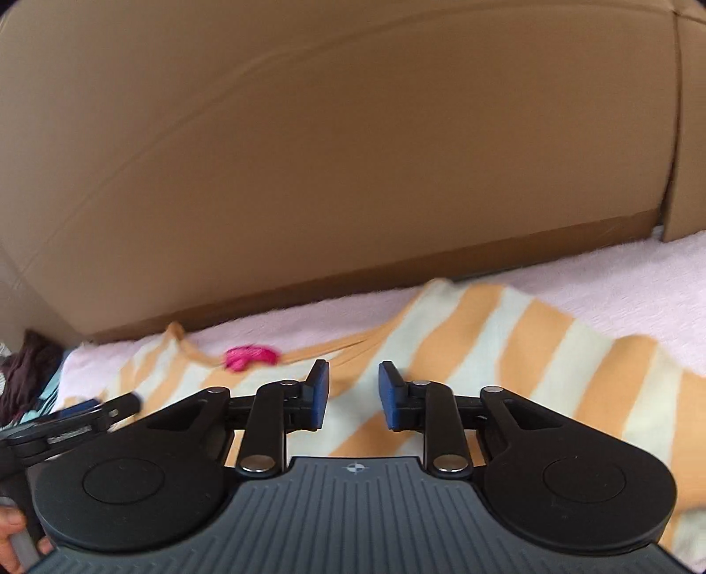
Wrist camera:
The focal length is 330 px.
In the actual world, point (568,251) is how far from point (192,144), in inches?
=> 8.9 in
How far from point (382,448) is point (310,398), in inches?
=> 1.6 in
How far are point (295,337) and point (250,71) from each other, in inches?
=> 6.0 in
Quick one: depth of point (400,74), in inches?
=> 4.6 in
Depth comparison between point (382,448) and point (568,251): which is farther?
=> point (568,251)
